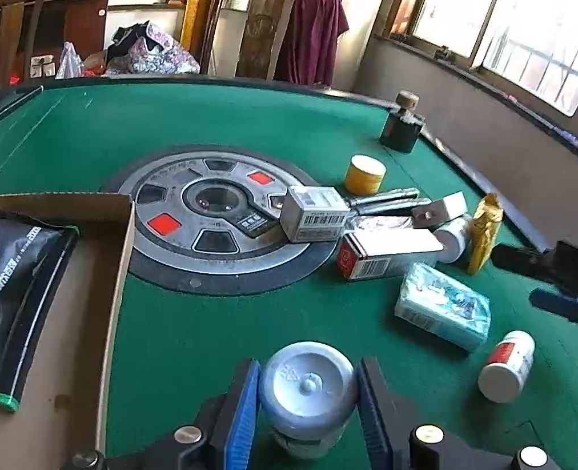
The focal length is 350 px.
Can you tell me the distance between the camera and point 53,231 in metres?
0.211

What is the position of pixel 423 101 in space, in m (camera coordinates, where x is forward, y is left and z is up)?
(1.557, -0.646, 0.673)

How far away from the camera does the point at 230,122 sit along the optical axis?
0.475m

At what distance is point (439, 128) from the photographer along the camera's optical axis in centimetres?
146.7

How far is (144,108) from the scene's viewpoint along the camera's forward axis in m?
0.470

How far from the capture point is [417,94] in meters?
1.600

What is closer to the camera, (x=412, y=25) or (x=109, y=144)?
(x=109, y=144)

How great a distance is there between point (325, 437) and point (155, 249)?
0.198 meters

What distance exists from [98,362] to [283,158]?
31.2 centimetres

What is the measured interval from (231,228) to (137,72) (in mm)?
1714

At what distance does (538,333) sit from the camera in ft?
0.887

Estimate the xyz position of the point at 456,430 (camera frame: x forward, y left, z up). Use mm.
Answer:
(183, -108, -124)

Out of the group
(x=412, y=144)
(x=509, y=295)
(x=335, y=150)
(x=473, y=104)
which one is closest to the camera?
(x=509, y=295)

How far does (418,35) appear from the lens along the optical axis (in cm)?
173.4

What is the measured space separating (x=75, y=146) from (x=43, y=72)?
2.084 metres

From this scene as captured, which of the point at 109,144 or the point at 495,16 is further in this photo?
the point at 495,16

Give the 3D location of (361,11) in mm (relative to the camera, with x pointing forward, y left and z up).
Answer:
(1668, -379, 1273)

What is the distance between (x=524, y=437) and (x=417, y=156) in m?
0.449

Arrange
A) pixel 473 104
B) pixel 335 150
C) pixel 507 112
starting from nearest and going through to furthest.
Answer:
pixel 335 150 < pixel 507 112 < pixel 473 104

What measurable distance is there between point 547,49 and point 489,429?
160.6 centimetres

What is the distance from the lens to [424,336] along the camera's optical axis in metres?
0.243

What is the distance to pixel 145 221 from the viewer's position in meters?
0.275
